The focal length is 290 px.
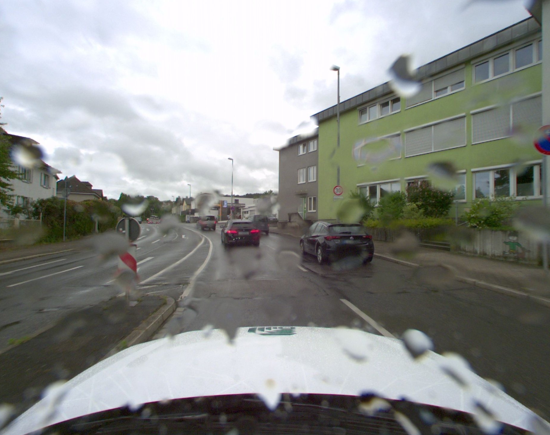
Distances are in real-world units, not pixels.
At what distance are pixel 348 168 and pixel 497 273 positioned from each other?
17448 mm

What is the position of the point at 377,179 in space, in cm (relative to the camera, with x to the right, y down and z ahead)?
(752, -275, 2153)

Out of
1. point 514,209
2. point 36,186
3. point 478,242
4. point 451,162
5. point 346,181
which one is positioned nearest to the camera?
point 478,242

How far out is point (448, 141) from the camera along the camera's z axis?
17552mm

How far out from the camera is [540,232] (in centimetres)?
821

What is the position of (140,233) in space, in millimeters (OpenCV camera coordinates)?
(-2310, 261, 4927)

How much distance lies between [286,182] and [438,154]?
19.2 metres

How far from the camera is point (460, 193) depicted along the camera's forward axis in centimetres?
1732

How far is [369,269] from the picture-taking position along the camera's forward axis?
28.7ft

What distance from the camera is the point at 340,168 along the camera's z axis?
24439 millimetres

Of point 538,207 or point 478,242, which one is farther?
point 538,207

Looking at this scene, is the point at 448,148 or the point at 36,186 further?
the point at 36,186

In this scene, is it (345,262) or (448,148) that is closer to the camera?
(345,262)

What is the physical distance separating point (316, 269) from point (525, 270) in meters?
5.14

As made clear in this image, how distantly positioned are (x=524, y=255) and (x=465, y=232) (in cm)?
236

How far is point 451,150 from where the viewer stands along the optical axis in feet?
57.0

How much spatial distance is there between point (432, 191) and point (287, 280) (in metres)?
12.0

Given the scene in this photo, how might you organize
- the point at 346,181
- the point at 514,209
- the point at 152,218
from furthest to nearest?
the point at 346,181 → the point at 514,209 → the point at 152,218

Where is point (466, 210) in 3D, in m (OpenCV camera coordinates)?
(7.19, -0.25, 11.09)

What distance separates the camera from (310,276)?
24.8 ft

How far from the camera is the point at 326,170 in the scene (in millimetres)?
25785

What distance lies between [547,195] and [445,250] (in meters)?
4.61

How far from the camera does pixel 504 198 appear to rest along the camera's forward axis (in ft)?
50.1
